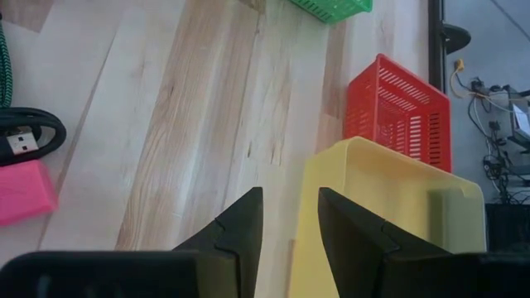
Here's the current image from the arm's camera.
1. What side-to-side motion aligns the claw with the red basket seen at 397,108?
right 17.8 centimeters
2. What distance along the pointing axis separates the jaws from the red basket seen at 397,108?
about 28.5 centimeters
